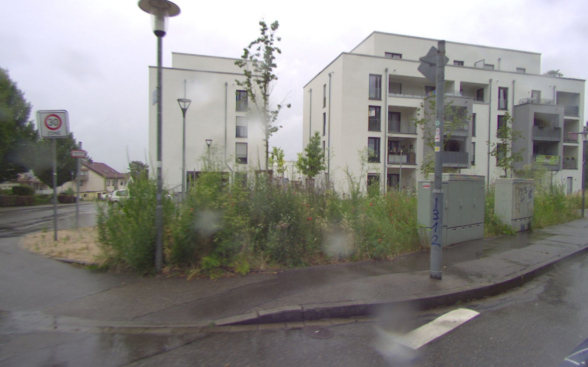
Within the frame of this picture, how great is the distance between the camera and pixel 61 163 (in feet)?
159

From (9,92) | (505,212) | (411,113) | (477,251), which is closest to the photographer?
(477,251)

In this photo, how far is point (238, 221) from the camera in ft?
18.4

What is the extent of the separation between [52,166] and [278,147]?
1203 inches

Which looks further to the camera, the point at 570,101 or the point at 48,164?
the point at 48,164

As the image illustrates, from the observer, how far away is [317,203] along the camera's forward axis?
731 centimetres

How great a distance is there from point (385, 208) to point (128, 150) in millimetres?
5418

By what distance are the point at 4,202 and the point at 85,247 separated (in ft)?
92.4

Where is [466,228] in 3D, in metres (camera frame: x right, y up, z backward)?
(4.15, -1.04, -8.44)

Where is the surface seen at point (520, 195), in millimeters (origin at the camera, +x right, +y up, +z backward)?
(6908, -348, -10690)

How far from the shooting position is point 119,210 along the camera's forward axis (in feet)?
19.4

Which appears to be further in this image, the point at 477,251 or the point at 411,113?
the point at 411,113

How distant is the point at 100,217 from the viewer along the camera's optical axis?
5980 mm

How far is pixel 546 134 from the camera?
36395 millimetres

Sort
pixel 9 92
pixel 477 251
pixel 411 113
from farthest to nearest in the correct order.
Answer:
pixel 411 113 → pixel 9 92 → pixel 477 251

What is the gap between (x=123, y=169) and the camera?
5.89 metres

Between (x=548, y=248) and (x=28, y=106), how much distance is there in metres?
37.7

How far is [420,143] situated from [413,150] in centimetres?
97

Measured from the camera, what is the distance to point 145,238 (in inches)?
217

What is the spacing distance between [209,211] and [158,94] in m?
2.01

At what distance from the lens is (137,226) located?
545 centimetres

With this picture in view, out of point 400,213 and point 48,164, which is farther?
point 48,164

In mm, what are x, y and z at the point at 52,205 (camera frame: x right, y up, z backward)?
(-24056, -2125, -34904)
